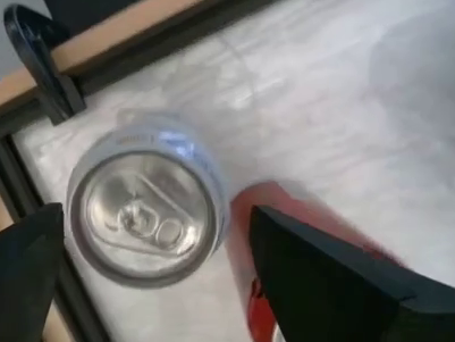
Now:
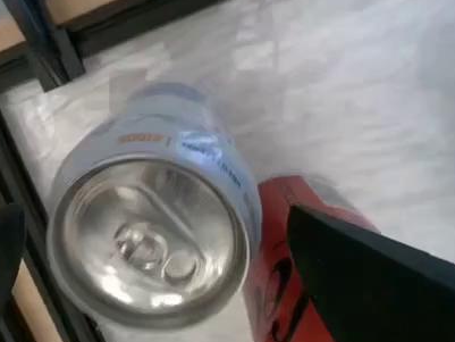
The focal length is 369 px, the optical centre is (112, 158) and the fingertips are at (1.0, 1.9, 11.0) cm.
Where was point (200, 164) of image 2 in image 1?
[178, 153]
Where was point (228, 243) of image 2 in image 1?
[203, 209]
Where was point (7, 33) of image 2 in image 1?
[20, 82]
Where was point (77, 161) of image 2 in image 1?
[86, 162]
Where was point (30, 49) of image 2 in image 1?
[41, 92]
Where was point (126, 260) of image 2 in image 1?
[128, 231]
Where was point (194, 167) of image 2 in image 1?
[173, 155]
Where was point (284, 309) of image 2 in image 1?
[256, 274]
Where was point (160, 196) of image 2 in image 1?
[149, 179]
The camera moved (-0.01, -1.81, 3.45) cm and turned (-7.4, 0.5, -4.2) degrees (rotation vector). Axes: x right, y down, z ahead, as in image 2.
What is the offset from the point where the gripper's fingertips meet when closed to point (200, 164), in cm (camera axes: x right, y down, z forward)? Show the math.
Same point in image 1: (178, 153)
Lens distortion: small
Corrected for the turn = (178, 153) rotated by (7.4, -0.5, 4.2) degrees = (177, 110)
Shift in y = 110 - 164 = -54 px
Pixels from centre = 110 - 158 = -48 px
Depth = (focal length * move down - pixels from centre * move ahead) / shift = (369 * (-1.81) - (-48) * 3.45) / (-54) = (-667.89 - (-165.6)) / (-54) = -502.29 / (-54) = 9.3 cm
Right of the camera = (x - centre x) * depth / focal length = (200 - 112) * 9.3 / 369 = 2.2 cm
Down from the camera = (y - centre y) * depth / focal length = (164 - 158) * 9.3 / 369 = 0.2 cm
From the fingertips = (right, down, depth) - fingertips = (2.2, 0.2, 9.3) - (1.0, 1.9, 11.0) = (1.2, -1.7, -1.7) cm
Between the fingers? no
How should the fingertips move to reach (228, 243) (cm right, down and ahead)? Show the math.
Same point in image 1: (203, 209)
Lens distortion: small
Corrected for the turn = (203, 209) rotated by (7.4, -0.5, 4.2) degrees = (196, 167)
Shift in y = 167 - 243 = -76 px
Pixels from centre = 167 - 158 = 9 px
Depth = (focal length * move down - pixels from centre * move ahead) / shift = (369 * (-1.81) - 9 * 3.45) / (-76) = (-667.89 - 31.05) / (-76) = -698.94 / (-76) = 9.2 cm
Right of the camera = (x - centre x) * depth / focal length = (228 - 112) * 9.2 / 369 = 2.9 cm
Down from the camera = (y - centre y) * depth / focal length = (243 - 158) * 9.2 / 369 = 2.1 cm
From the fingertips = (right, down, depth) - fingertips = (2.9, 2.1, 9.2) - (1.0, 1.9, 11.0) = (1.9, 0.2, -1.8) cm
Between the fingers? yes
